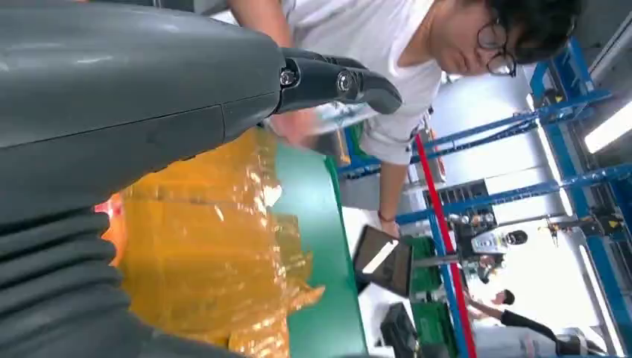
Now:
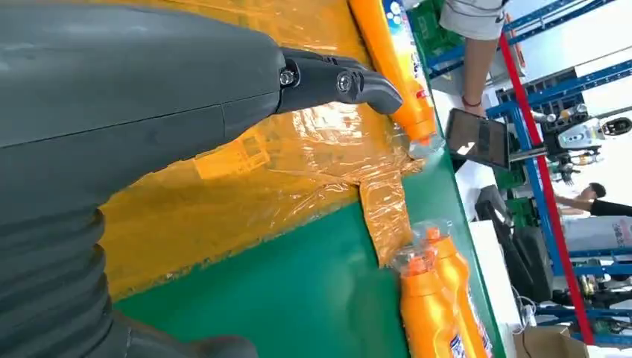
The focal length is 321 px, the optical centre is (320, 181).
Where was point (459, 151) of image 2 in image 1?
[365, 270]
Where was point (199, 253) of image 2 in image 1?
out of view
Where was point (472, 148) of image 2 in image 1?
[378, 268]
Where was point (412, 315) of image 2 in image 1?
out of view
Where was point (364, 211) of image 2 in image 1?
out of view
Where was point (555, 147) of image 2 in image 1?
[469, 250]
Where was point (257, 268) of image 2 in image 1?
out of view
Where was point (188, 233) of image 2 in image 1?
out of view
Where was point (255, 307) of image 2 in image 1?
out of view
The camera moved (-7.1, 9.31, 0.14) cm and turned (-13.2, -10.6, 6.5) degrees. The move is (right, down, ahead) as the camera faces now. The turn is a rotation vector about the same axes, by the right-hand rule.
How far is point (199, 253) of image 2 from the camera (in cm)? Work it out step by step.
Same point in image 1: out of view, so can't triangulate
Depth: about 24.9 cm
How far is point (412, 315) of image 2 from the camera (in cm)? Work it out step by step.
Same point in image 1: out of view, so can't triangulate
Depth: about 42.1 cm
